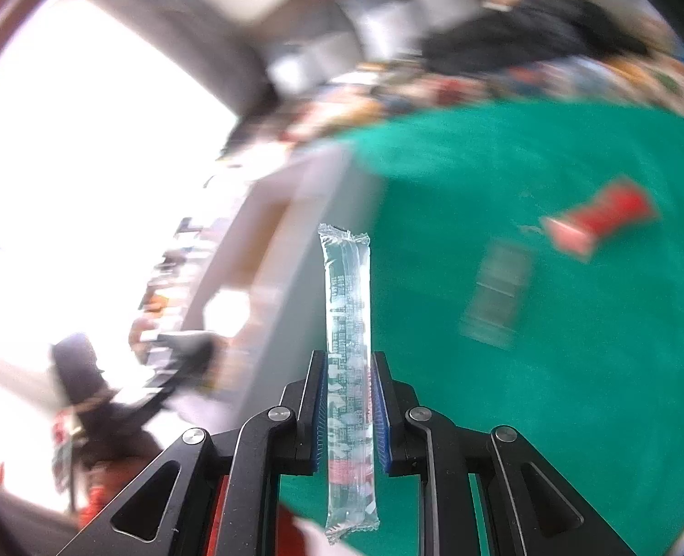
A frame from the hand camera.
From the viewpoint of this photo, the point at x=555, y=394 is 19.2 centimeters away.
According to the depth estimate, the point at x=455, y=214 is 35.8 centimeters from the camera.
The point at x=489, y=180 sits 34.6 centimeters from the camera.
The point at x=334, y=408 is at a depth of 11.0 centimeters.
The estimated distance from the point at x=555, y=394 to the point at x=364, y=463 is 21.8 centimeters.
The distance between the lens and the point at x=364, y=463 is 9.7 centimeters.
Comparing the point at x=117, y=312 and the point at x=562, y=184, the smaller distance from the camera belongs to the point at x=562, y=184.
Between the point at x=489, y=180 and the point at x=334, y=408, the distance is 37.3 centimeters.
